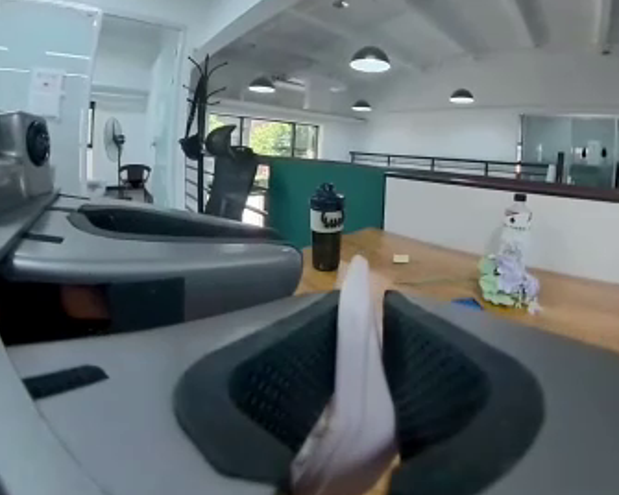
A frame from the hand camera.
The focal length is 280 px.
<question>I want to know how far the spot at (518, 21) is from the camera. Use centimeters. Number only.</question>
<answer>252.6</answer>
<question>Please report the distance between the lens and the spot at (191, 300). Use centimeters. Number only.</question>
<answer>8.9</answer>
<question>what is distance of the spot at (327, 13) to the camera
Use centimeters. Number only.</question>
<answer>334.3</answer>
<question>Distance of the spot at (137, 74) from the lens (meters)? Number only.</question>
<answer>3.552</answer>
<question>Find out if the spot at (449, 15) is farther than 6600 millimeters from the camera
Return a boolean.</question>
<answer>false</answer>
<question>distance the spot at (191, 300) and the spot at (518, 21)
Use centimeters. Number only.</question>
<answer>523.6</answer>
